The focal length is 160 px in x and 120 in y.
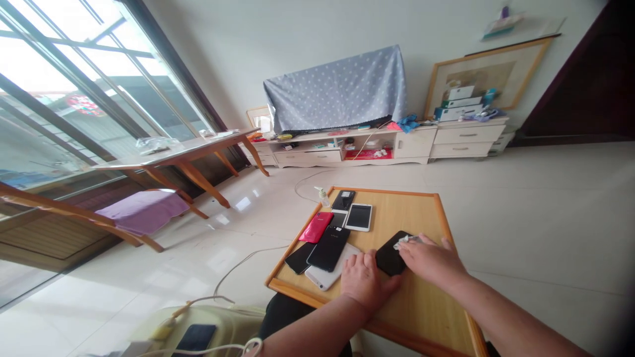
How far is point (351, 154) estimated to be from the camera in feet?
6.425

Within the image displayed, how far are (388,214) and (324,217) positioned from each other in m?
0.225

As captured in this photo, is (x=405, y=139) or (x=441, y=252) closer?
(x=441, y=252)

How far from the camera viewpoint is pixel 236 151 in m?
2.636

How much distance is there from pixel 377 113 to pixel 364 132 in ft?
0.816

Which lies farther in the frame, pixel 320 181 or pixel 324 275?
pixel 320 181

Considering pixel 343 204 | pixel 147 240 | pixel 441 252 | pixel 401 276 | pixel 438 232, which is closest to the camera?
pixel 441 252

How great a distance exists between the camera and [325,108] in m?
1.676

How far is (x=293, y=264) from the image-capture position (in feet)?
1.448

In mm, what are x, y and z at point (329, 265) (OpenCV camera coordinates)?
(28, 289, 417)

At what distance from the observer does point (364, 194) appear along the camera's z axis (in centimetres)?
67.7

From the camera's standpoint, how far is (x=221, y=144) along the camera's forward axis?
1.493 m

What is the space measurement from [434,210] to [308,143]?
5.794ft

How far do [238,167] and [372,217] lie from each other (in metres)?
2.754

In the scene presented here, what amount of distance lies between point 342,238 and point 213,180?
8.462 ft

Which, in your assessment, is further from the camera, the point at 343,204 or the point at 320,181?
the point at 320,181

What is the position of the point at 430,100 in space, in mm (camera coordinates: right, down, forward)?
(1095, -1083, 1556)

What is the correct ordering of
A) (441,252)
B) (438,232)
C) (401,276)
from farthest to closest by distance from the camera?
1. (438,232)
2. (401,276)
3. (441,252)

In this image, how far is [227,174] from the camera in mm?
2382

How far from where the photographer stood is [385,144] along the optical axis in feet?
6.582

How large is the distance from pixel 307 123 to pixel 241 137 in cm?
75.4

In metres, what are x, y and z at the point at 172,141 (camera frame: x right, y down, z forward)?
(-1.537, -0.578, 1.664)

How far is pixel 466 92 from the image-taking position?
130.5 centimetres
